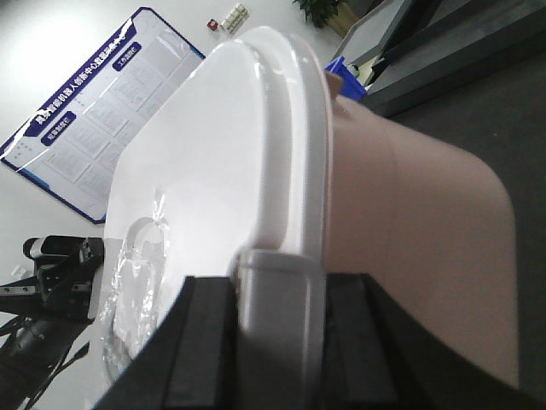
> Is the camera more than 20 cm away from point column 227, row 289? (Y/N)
N
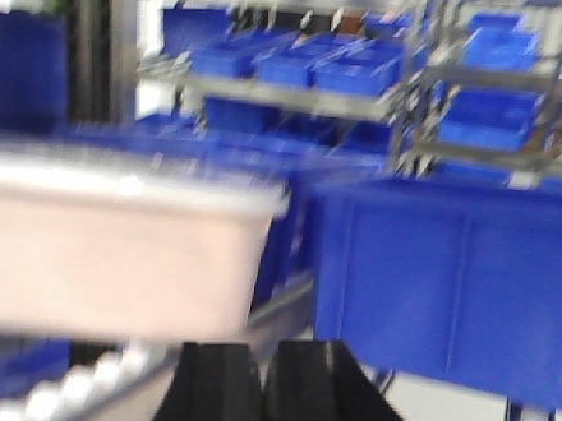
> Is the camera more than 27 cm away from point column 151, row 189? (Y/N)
Y
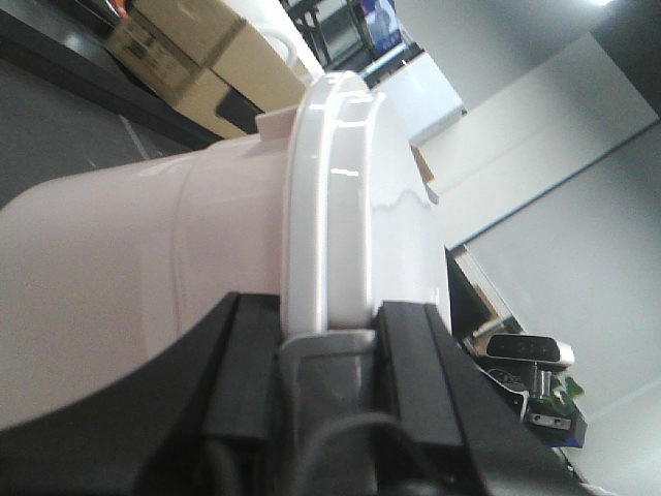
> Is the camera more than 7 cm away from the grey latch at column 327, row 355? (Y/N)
Y
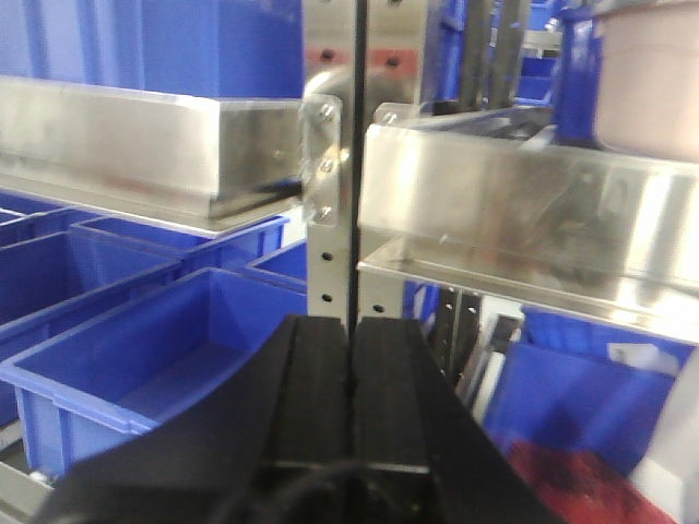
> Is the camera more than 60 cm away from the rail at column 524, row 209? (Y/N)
N
